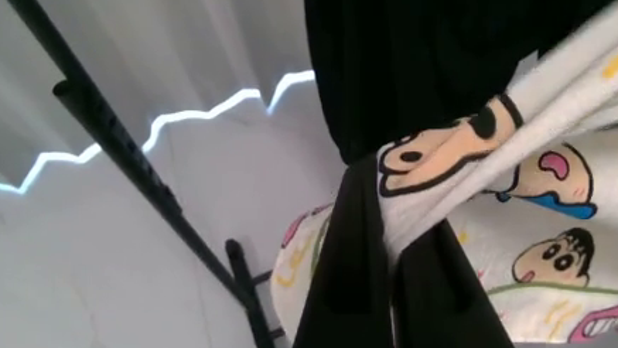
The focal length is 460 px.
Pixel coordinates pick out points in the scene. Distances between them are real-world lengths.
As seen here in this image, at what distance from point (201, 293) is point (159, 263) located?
149mm

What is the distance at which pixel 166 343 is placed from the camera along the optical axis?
1.07 meters

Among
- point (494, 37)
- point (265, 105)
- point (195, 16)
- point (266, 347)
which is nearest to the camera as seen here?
point (494, 37)

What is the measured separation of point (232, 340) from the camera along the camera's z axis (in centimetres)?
105.6

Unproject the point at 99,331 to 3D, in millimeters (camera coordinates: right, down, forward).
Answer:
(-495, 376, 1115)

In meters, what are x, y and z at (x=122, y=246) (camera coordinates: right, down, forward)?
(-0.488, 0.192, 1.237)

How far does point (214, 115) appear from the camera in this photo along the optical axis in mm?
1453

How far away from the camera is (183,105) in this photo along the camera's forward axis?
1.42 meters

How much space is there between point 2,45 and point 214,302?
765mm

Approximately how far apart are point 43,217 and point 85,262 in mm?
218

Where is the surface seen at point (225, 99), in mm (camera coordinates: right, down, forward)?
(-255, -229, 1449)

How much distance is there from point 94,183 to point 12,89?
31.8 cm

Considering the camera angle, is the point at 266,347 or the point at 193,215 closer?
the point at 266,347

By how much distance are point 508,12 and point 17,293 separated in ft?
4.21

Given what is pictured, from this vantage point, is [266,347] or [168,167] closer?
[266,347]

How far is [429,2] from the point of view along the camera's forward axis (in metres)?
0.52

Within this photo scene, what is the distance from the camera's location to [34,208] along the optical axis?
1.35 meters

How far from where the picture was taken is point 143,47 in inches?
48.79

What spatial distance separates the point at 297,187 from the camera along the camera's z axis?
4.185 feet

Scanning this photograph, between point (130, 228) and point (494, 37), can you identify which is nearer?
point (494, 37)

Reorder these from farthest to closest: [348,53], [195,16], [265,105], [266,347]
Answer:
[265,105] → [195,16] → [266,347] → [348,53]

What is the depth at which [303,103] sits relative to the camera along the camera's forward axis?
4.711 feet

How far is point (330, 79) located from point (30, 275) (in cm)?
97.9
